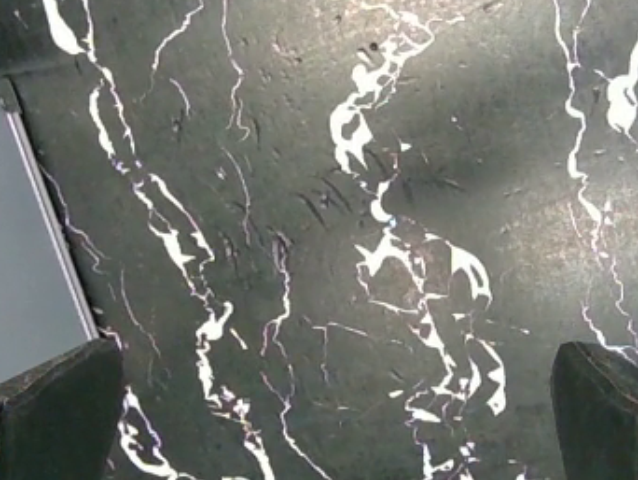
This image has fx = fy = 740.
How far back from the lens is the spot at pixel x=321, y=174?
30.4cm
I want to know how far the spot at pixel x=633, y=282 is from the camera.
29.2cm
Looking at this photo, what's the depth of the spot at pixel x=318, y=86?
29.6cm
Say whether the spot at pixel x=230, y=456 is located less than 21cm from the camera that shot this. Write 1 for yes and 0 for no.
0
